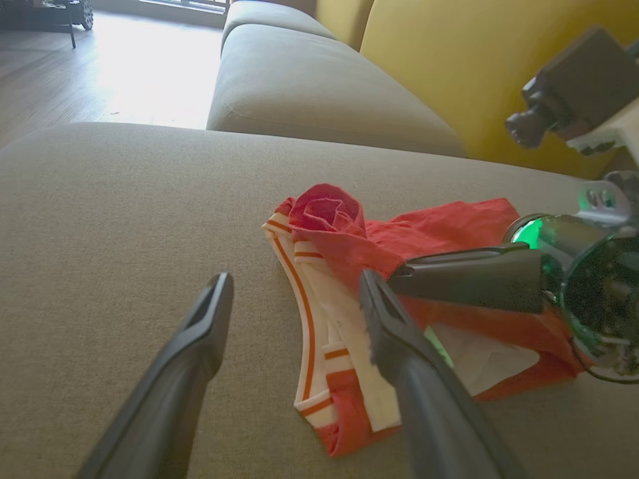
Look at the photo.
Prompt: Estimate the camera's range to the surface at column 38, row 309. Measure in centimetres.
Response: 18.9 centimetres

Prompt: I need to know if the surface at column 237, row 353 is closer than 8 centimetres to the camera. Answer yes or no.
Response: no

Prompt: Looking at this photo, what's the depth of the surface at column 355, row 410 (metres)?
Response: 0.180 metres

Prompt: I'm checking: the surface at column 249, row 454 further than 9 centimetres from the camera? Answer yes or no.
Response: yes

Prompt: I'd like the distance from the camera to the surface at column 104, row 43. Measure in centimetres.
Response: 190.0 centimetres

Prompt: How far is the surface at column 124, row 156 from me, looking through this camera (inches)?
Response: 13.5 inches

